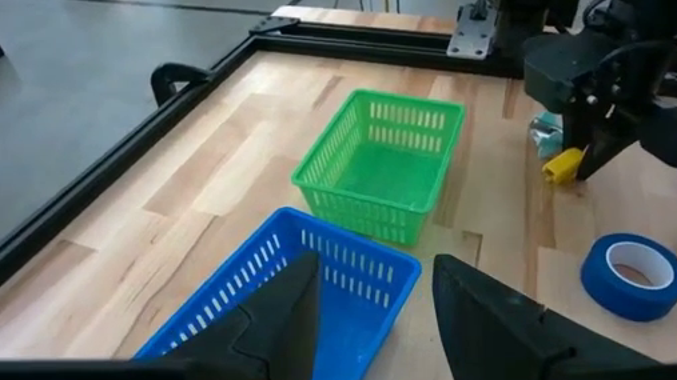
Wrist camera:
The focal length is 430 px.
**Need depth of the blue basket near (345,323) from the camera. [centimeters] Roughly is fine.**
30 centimeters

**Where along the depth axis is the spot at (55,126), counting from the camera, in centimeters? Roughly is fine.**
212 centimeters

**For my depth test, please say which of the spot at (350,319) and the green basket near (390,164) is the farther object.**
the green basket near (390,164)

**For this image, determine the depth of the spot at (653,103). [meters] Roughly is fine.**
0.33 meters

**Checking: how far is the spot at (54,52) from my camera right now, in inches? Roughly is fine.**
109 inches

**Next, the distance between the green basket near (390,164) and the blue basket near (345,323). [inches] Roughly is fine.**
7 inches

